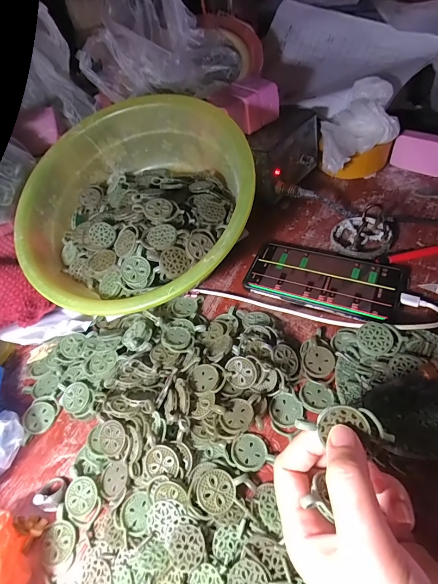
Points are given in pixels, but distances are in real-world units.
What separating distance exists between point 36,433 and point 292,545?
0.854 ft

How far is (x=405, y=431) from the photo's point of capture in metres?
0.239

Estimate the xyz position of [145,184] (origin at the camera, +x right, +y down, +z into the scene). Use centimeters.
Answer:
(-9.2, -13.5, 40.0)

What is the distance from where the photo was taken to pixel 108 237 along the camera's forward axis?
1.145ft

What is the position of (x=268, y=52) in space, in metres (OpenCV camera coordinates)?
(0.091, -0.443, 0.590)

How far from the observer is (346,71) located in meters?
0.543

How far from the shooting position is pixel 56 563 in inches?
9.65

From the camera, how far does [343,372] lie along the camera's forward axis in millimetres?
274

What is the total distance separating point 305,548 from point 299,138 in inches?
17.29

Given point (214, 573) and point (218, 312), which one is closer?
point (214, 573)

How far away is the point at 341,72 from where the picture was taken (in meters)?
0.547

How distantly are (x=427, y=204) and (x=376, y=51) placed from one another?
30.4 cm

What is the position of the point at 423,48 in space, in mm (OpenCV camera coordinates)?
(328, -391, 511)

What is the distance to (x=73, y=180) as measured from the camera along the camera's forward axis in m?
0.415

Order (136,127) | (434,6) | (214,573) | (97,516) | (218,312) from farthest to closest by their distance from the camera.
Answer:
(434,6), (136,127), (218,312), (97,516), (214,573)

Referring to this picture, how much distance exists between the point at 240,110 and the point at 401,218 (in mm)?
249

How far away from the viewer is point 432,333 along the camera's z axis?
0.283m

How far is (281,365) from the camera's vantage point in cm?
29.4

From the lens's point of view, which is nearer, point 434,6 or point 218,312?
point 218,312

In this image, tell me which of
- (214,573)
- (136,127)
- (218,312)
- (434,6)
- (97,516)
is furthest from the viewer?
(434,6)

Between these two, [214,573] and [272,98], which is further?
[272,98]

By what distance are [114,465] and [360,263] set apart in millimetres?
323

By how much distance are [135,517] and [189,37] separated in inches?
25.13
